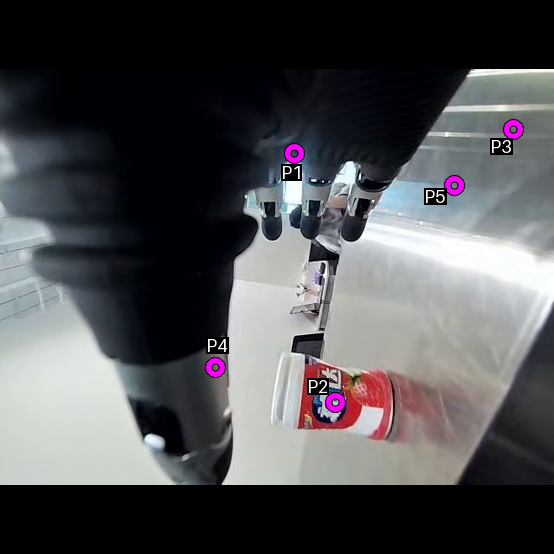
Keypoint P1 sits 9.7 cm from the camera.
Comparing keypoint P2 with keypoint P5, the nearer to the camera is keypoint P5.
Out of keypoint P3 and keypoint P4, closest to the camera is keypoint P4.
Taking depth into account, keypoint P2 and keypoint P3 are 20.3 cm apart.
